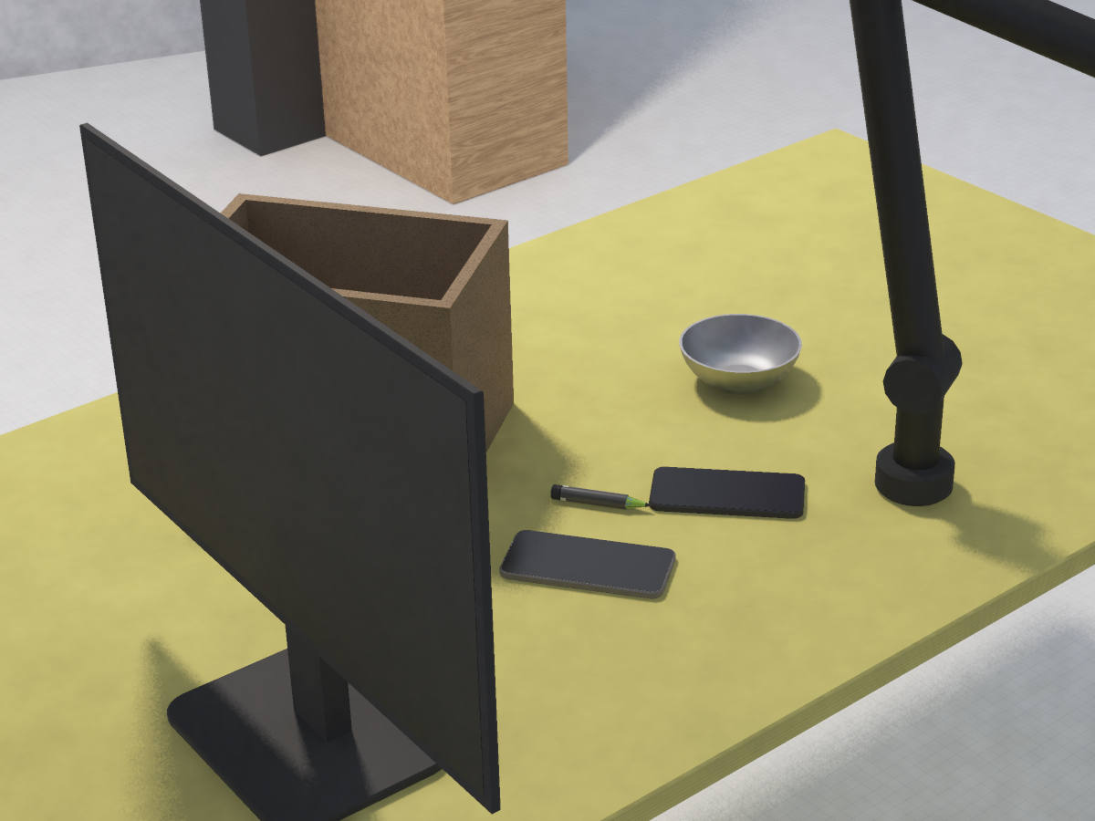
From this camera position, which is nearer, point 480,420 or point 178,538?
point 480,420

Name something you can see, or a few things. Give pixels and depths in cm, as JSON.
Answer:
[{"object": "monitor", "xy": [304, 504], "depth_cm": 164.2}, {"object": "marker", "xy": [595, 497], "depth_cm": 210.6}]

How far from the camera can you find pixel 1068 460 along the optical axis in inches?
85.48

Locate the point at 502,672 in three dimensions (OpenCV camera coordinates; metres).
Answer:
(-0.040, 0.235, 1.884)

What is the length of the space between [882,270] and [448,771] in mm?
1164

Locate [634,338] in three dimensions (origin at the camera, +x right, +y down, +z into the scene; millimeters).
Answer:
(100, -82, 2414)

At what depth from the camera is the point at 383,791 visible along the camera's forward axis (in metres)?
1.736

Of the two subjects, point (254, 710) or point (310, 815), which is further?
point (254, 710)

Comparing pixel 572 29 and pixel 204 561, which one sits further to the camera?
pixel 572 29

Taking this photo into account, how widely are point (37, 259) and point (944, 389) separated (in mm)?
2721

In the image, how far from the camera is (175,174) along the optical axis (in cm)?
468.2

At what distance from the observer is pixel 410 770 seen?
1.756m

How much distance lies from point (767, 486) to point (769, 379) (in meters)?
0.180

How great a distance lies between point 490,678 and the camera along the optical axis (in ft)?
4.879

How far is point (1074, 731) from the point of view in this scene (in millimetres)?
2970

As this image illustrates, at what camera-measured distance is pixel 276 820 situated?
1.706 metres

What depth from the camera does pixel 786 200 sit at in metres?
2.727

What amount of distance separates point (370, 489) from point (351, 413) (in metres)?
0.059
